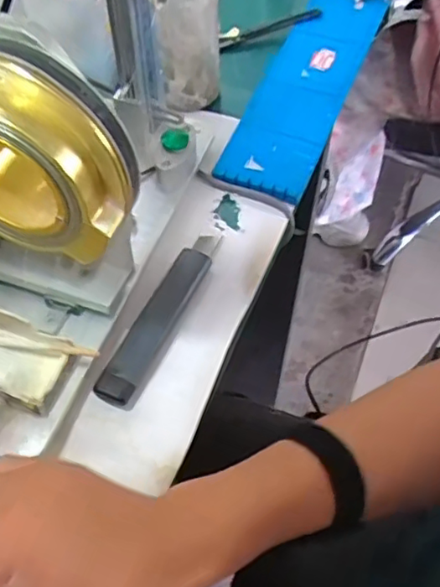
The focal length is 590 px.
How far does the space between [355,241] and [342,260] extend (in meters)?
0.08

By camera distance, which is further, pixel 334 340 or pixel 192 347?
pixel 334 340

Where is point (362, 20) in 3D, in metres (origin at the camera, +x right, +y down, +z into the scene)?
(0.154, -0.291, 0.680)

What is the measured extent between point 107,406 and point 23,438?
0.201 ft

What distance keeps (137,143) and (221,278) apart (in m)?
0.15

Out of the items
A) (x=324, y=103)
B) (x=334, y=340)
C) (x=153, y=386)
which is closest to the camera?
(x=153, y=386)

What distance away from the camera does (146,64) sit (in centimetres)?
50.6

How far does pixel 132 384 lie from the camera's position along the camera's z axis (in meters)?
0.41

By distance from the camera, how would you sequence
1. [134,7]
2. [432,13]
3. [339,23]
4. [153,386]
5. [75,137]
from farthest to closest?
[432,13]
[339,23]
[134,7]
[153,386]
[75,137]

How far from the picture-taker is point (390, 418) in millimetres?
370

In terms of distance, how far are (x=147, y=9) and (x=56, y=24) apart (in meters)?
0.12

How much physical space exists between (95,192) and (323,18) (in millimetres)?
441

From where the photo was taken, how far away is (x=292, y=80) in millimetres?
611

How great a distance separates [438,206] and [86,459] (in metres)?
1.14

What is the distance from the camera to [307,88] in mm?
607

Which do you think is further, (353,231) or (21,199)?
(353,231)

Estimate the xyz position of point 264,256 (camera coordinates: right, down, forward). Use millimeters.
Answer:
(37, -29, 499)

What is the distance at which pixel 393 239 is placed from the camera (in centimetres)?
133.9

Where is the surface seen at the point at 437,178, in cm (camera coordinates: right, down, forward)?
(50.4, -26.0, 141.3)

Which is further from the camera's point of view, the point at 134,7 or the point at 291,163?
the point at 291,163

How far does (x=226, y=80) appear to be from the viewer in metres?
0.63

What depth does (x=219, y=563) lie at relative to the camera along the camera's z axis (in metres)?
0.29

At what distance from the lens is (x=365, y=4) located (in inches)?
26.90
